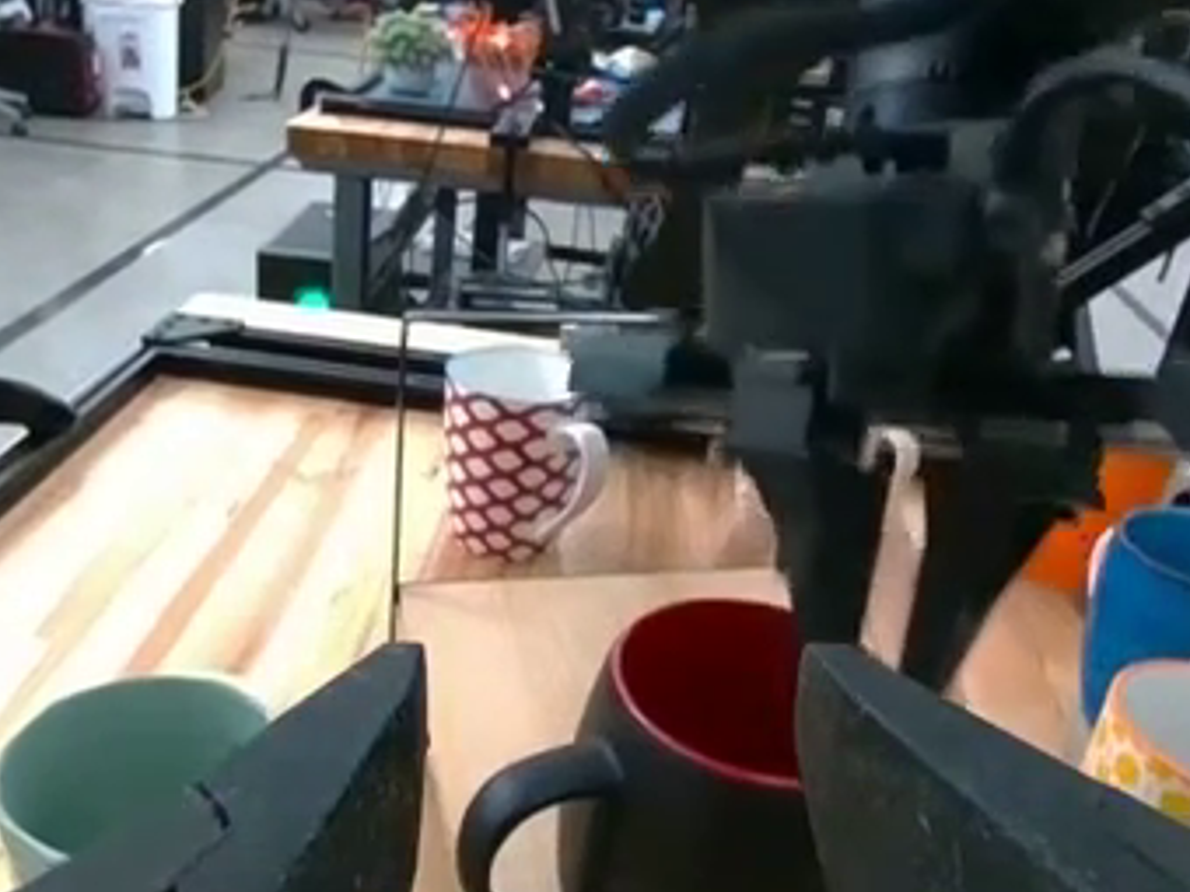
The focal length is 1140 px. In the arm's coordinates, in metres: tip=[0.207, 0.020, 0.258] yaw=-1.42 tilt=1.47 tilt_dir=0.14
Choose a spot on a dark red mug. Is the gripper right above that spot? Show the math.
Dark red mug: pixel (712, 785)
Spot straight below the gripper: below the image
Error right in the image ≈ 0.046 m
Error up in the image ≈ 0.137 m
Image right, in the arm's axes = (cos(yaw), sin(yaw)) = (cos(-1.42), sin(-1.42)) = (0.150, -0.989)
Image up, in the arm's axes = (-sin(yaw), cos(yaw)) = (0.989, 0.150)
Move = error right × image right + error up × image up = 0.046 × (0.150, -0.989) + 0.137 × (0.989, 0.150) = (0.142, -0.025) m
Goal = tip + move = (0.207, 0.020) + (0.142, -0.025) = (0.349, -0.005) m
Length of the move = √(0.142² + (-0.025)²) = 0.144 m
Lined up (within 0.02 m)? 0.144 ≥ 0.02, so no
